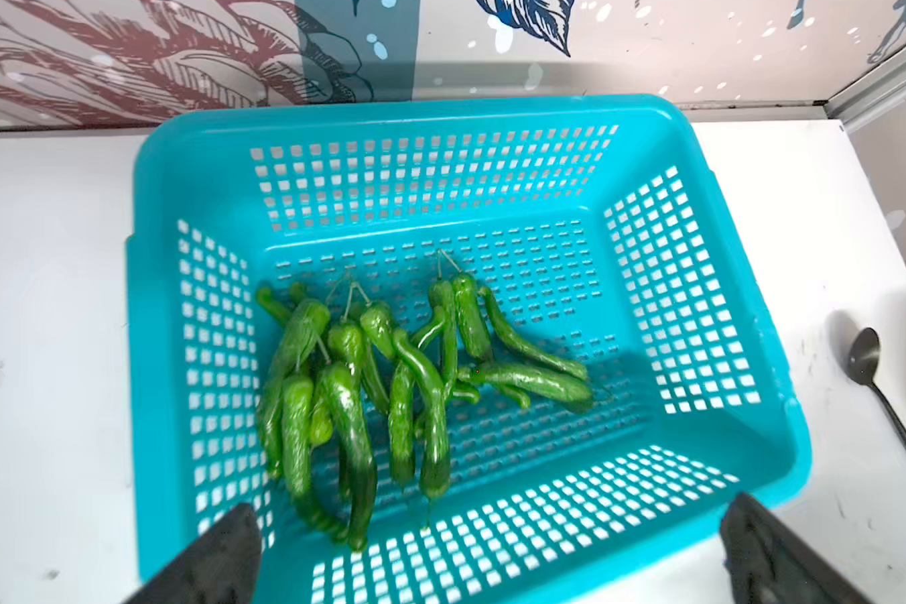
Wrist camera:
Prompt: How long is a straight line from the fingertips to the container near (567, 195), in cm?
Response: Estimated at 32.0cm.

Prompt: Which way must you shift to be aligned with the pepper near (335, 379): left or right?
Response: Looks like left.

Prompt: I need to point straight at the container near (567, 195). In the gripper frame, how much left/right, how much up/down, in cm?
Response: Shift 7.3cm to the right and 3.5cm down.

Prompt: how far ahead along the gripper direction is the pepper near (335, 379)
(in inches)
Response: 5.7in ahead.

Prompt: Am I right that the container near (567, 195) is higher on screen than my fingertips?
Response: Yes.

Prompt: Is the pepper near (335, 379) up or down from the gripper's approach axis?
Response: Move the gripper down.

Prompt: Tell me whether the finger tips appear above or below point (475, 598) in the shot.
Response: The finger tips appear above point (475, 598) in the shot.

